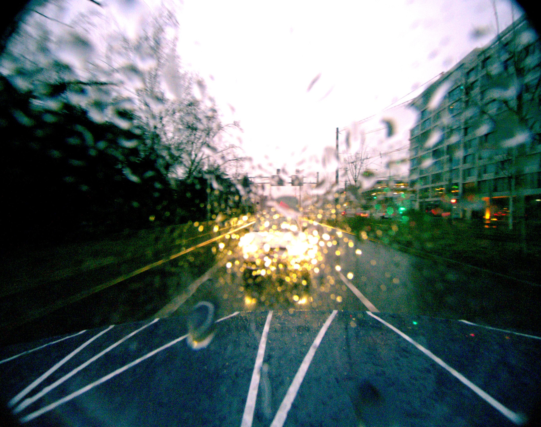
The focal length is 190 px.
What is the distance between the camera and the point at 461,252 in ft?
21.4

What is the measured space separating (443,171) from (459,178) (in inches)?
197

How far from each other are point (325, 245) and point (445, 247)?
462 cm

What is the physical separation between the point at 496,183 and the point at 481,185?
836 cm

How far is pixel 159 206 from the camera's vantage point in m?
9.01

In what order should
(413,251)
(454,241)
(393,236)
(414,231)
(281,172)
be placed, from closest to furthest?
(413,251) → (454,241) → (393,236) → (414,231) → (281,172)

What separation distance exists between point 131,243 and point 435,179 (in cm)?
6454

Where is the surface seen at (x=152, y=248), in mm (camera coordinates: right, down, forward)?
(-4295, 1188, 6862)

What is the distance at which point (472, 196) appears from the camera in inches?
1471

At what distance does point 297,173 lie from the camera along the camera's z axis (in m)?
30.1

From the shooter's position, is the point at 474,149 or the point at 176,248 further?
the point at 474,149

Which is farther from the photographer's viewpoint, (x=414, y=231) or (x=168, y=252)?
(x=414, y=231)

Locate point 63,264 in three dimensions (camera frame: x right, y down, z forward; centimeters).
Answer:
(-443, 105, 405)

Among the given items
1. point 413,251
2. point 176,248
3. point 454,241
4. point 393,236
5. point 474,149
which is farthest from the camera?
point 474,149

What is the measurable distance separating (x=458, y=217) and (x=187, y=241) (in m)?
51.8

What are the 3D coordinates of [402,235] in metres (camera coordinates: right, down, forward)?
(7.62, 1.17, 11.02)

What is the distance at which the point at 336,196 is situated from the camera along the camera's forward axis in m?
19.7

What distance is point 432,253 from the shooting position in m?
6.49

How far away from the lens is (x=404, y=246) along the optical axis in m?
7.43

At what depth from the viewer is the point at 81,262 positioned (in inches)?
173

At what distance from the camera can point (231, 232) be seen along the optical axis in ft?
46.7

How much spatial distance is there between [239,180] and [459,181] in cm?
4840
